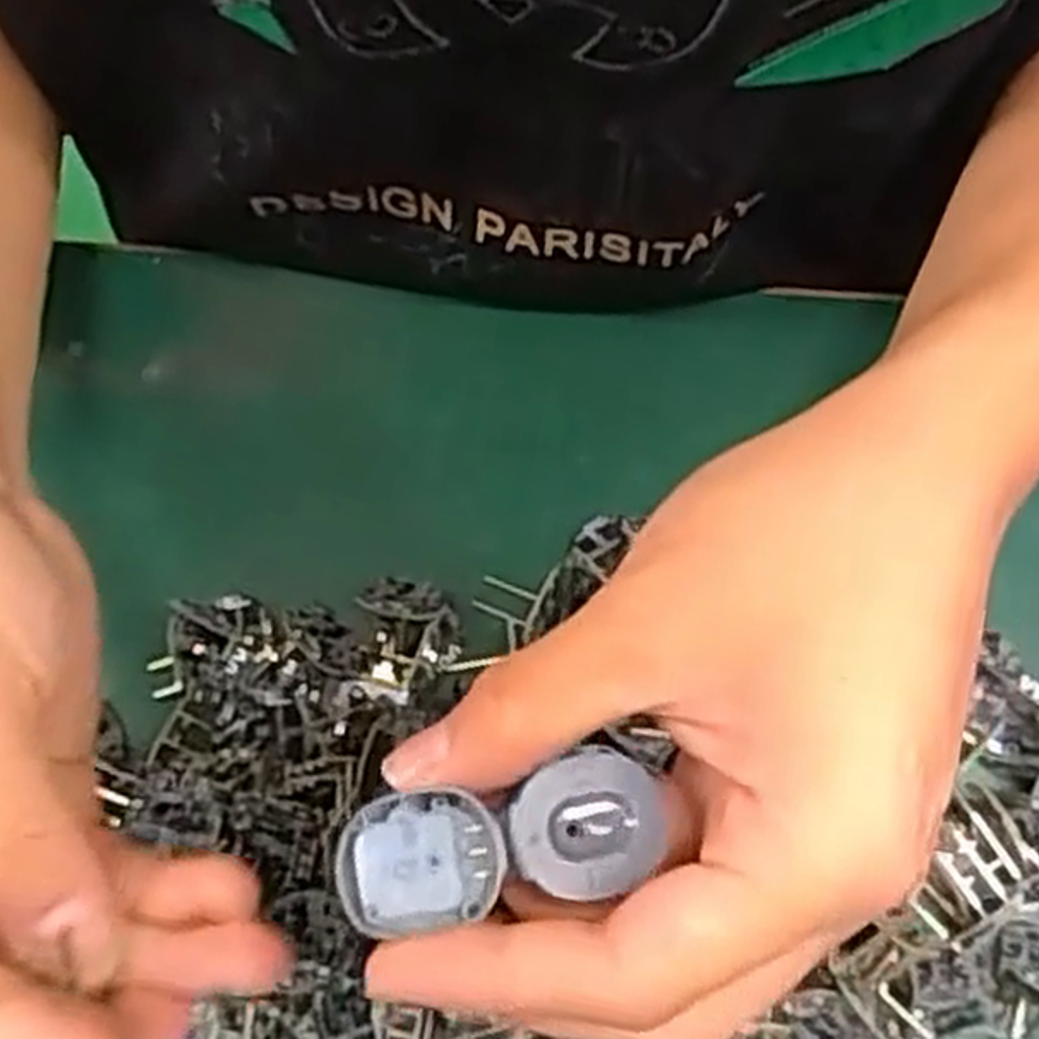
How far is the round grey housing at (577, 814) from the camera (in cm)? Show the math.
Edges: (505, 824), (671, 824)
Physical size ~ 3.0 cm
Apparent size = 671 - 505 = 166 px
Focal length ~ 1310 px
Distance = focal length * physical size / apparent size = 1310 * 3.0 / 166 = 23.7 cm
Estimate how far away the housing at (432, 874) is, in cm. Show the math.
Edges: (333, 866), (509, 866)
Physical size ~ 3.1 cm
Apparent size = 509 - 333 = 176 px
Distance = focal length * physical size / apparent size = 1310 * 3.1 / 176 = 23.1 cm
